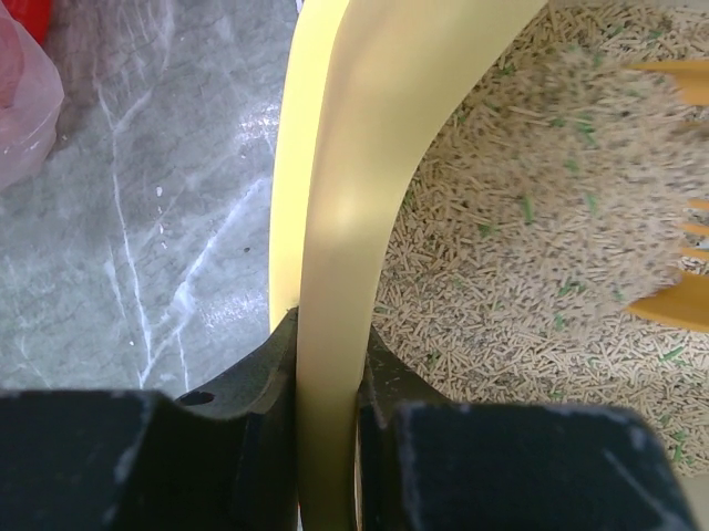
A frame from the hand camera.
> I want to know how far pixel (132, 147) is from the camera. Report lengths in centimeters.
22.1 centimeters or so.
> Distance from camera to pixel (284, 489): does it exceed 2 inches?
Yes.
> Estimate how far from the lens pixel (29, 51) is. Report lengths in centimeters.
The camera is 16.4 centimeters from pixel (29, 51).
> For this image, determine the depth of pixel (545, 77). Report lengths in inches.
Looks like 7.1 inches.
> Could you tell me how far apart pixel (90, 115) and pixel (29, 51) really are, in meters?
0.054 meters
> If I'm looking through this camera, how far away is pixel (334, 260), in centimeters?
Looks like 8.3 centimeters.
